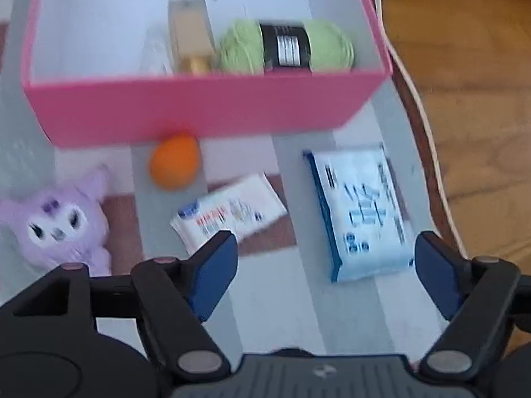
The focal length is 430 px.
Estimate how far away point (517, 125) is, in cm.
55.2
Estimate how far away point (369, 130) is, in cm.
45.2
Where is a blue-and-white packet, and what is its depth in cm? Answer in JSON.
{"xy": [369, 237], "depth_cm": 37.5}
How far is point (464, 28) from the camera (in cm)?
59.6
